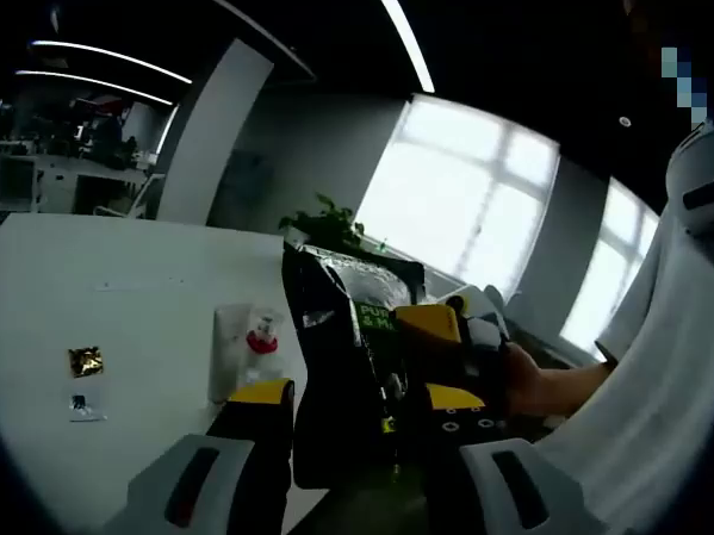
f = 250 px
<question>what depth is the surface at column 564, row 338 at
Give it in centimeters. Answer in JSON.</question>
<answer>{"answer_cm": 176.0}</answer>
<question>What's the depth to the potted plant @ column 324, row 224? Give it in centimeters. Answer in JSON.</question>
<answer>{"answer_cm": 103.6}</answer>
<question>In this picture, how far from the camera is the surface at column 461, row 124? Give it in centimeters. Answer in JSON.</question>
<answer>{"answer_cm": 223.5}</answer>
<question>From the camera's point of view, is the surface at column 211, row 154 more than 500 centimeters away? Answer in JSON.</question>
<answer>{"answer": false}</answer>
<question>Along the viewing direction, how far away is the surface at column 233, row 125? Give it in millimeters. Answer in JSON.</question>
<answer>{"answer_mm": 2384}</answer>
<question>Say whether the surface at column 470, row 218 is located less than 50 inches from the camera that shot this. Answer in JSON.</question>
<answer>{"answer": false}</answer>
